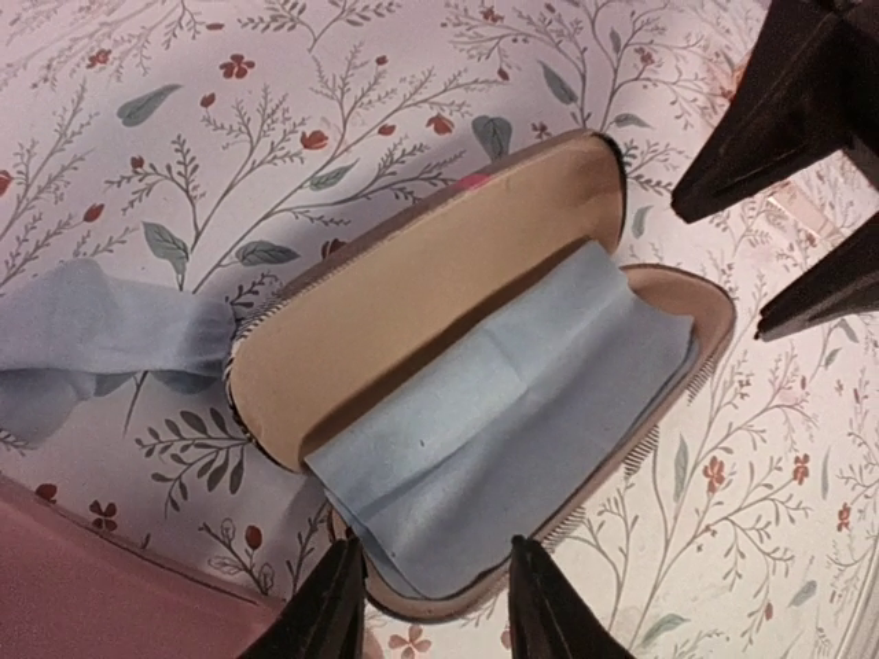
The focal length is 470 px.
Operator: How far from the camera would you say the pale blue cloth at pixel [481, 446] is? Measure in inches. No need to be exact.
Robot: 6
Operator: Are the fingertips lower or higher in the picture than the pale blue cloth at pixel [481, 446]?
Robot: Lower.
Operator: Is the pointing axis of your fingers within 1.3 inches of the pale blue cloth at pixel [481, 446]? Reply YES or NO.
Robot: YES.
